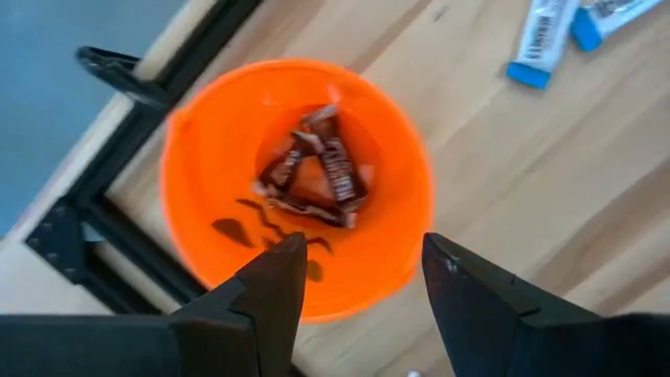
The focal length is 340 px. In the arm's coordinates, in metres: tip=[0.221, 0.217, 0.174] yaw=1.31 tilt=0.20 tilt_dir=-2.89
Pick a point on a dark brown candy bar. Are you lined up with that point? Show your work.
Dark brown candy bar: pixel (319, 122)
Where the gripper would land: (371, 177)
Error right in the image ≈ -0.042 m
Error up in the image ≈ 0.046 m
Image right, in the arm's axes = (cos(yaw), sin(yaw)) = (cos(1.31), sin(1.31)) = (0.258, 0.966)
Image up, in the arm's axes = (-sin(yaw), cos(yaw)) = (-0.966, 0.258)
Move = error right · image right + error up · image up = -0.042 · (0.258, 0.966) + 0.046 · (-0.966, 0.258) = (-0.055, -0.029) m
Goal = tip + move = (0.221, 0.217) + (-0.055, -0.029) = (0.166, 0.188) m
Distance to move = √((-0.055)² + (-0.029)²) = 0.062 m
Lined up (within 0.02 m)? 0.062 ≥ 0.02, so no
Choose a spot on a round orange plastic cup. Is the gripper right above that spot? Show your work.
Round orange plastic cup: pixel (231, 127)
Where the gripper would land: (371, 177)
Error right in the image ≈ -0.089 m
Error up in the image ≈ 0.040 m
Image right, in the arm's axes = (cos(yaw), sin(yaw)) = (cos(1.31), sin(1.31)) = (0.258, 0.966)
Image up, in the arm's axes = (-sin(yaw), cos(yaw)) = (-0.966, 0.258)
Move = error right · image right + error up · image up = -0.089 · (0.258, 0.966) + 0.040 · (-0.966, 0.258) = (-0.062, -0.076) m
Goal = tip + move = (0.221, 0.217) + (-0.062, -0.076) = (0.159, 0.141) m
Distance to move = √((-0.062)² + (-0.076)²) = 0.098 m
Lined up (within 0.02 m)? 0.098 ≥ 0.02, so no
